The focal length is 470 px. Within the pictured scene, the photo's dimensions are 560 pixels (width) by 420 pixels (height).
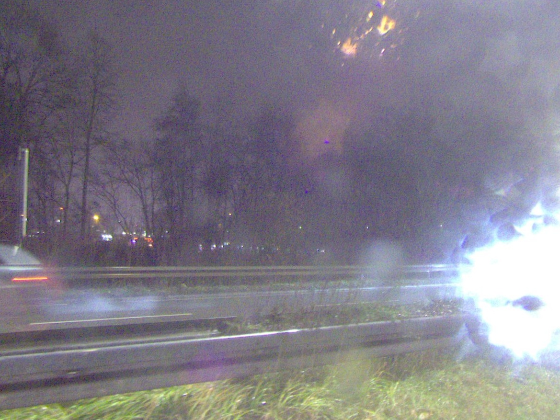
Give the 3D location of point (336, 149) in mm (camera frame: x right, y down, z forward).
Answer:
(6948, -7111, 58085)

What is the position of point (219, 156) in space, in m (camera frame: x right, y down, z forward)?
(-4.70, -3.95, 36.87)

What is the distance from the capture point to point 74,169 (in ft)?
134

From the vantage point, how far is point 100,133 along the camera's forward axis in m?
36.3

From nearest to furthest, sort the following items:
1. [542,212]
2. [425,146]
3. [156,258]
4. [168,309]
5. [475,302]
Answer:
[475,302] < [168,309] < [156,258] < [425,146] < [542,212]

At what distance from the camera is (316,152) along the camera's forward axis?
164 ft

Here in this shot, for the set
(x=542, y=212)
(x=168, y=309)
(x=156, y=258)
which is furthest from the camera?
(x=542, y=212)

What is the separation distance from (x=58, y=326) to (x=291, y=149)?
3530cm

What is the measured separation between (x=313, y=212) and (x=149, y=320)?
15371 millimetres

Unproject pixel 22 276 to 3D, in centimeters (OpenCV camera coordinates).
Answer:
(-493, 123, 904)

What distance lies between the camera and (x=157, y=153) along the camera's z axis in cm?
4207

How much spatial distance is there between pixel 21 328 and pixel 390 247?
19.0 metres

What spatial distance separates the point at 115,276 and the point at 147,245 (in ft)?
5.27

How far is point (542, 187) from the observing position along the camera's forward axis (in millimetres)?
37520

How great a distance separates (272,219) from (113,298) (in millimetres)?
11526

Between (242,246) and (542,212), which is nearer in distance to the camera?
(242,246)

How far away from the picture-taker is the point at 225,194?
125 ft

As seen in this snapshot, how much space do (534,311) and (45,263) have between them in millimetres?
8605

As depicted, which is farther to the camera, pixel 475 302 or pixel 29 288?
pixel 29 288

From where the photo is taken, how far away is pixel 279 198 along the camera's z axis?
865 inches

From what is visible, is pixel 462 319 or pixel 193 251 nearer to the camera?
pixel 462 319

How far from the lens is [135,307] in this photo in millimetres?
10300

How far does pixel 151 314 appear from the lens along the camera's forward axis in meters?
9.12
